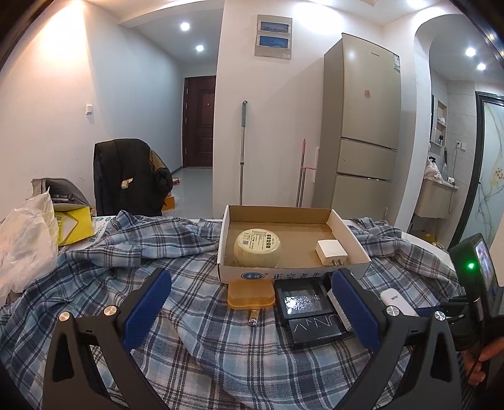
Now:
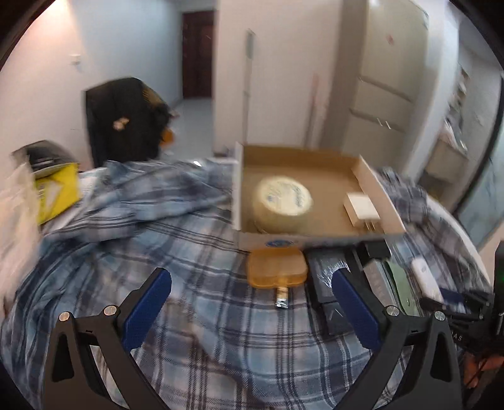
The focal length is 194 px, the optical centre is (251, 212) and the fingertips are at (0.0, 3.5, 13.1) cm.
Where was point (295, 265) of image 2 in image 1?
[265, 291]
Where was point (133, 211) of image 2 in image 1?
[139, 248]
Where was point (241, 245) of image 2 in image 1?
[223, 278]
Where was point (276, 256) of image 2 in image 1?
[250, 286]
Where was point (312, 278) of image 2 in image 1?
[280, 302]
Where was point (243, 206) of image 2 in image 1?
[227, 250]
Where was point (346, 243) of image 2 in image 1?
[313, 275]
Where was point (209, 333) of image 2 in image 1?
[192, 340]
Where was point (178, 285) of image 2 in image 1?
[171, 305]
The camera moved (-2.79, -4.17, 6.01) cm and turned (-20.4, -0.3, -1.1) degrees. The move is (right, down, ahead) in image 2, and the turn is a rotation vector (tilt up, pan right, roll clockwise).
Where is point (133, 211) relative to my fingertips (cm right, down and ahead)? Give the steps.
Match in image 1: (139, 248)
Lens distortion: too large to triangulate
Depth by eye ≈ 20.9 cm
Right of the camera ≈ -14.7 cm
Down from the camera ≈ -0.2 cm
From the fingertips = (right, down, depth) − fingertips = (-14.7, -0.2, 20.9) − (0.0, 3.5, 13.1) = (-14.7, -3.7, 7.8) cm
Between the fingers? no
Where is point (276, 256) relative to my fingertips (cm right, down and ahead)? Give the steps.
Match in image 1: (250, 286)
Lens distortion: small
Without the rotation = (250, 286) rotated by (20.4, 0.3, 1.1) degrees = (250, 214)
Disparity in y = 214 − 256 = -42 px
Pixels from centre = 214 − 212 = 2 px
Depth = (focal length × move down − pixels from centre × move ahead) / disparity = (194 × (-4.17) − 2 × 6.01) / (-42) = (-808.98 − 12.02) / (-42) = -821 / (-42) = 19.5 cm
Right of the camera = (x − centre x) × depth / focal length = (276 − 251) × 19.5 / 194 = 2.5 cm
Down from the camera = (y − centre y) × depth / focal length = (256 − 212) × 19.5 / 194 = 4.4 cm
From the fingertips = (right, down, depth) − fingertips = (2.5, 4.4, 19.5) − (0.0, 3.5, 13.1) = (2.5, 0.9, 6.4) cm
Between the fingers? no
